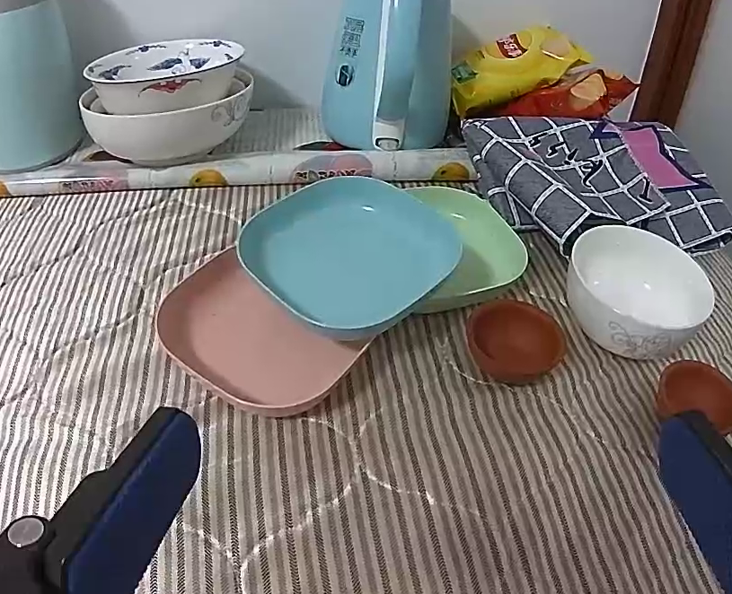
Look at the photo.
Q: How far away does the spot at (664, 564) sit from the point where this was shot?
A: Estimated at 273 millimetres.
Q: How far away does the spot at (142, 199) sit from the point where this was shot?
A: Estimated at 513 millimetres.
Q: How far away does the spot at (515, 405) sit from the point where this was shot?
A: Estimated at 366 millimetres.
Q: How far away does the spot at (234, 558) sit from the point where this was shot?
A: Estimated at 276 millimetres.
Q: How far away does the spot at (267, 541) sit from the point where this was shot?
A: Estimated at 285 millimetres.
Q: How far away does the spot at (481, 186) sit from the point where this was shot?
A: Estimated at 535 millimetres.
